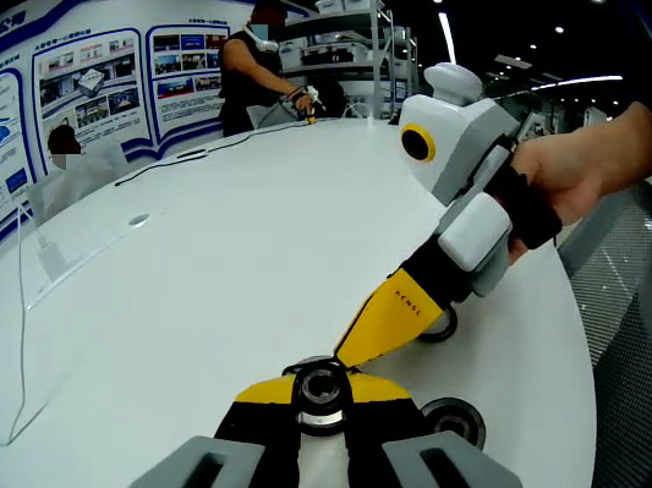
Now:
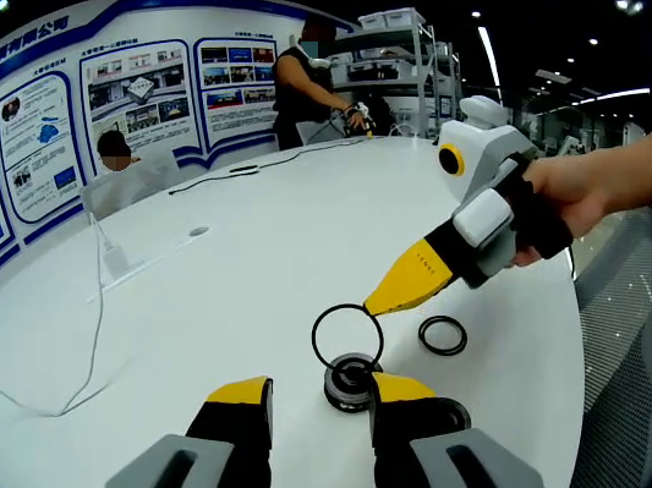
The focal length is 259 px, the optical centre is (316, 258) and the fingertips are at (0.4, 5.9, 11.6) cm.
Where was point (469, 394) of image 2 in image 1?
[461, 382]
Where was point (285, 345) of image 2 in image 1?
[240, 342]
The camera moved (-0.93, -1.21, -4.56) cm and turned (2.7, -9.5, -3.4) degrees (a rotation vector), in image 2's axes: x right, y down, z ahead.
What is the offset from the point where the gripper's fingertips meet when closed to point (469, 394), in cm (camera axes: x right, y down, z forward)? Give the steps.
Same point in image 1: (461, 382)
Lens distortion: too large to triangulate
Estimated depth ≈ 15.2 cm
Right of the camera ≈ 11.6 cm
Down from the camera ≈ 10.4 cm
Offset = (right, down, depth) - fingertips = (11.6, 10.4, 15.2) - (0.4, 5.9, 11.6) = (11.2, 4.5, 3.6) cm
Between the fingers? no
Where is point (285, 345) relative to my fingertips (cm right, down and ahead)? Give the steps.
Same point in image 1: (240, 342)
Lens distortion: too large to triangulate
Estimated depth ≈ 22.1 cm
Right of the camera ≈ -2.7 cm
Down from the camera ≈ 7.8 cm
Offset = (right, down, depth) - fingertips = (-2.7, 7.8, 22.1) - (0.4, 5.9, 11.6) = (-3.1, 1.9, 10.5) cm
Between the fingers? no
